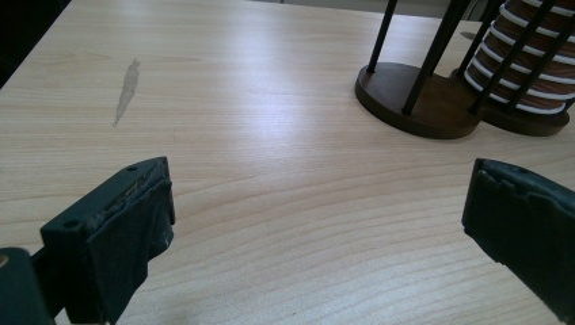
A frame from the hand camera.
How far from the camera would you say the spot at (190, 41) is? approximately 28.8cm
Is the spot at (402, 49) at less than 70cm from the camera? yep
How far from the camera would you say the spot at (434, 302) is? approximately 12.8cm
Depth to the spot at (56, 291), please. approximately 5.5cm
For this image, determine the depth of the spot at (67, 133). approximately 17.1cm
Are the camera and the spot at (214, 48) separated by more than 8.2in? yep
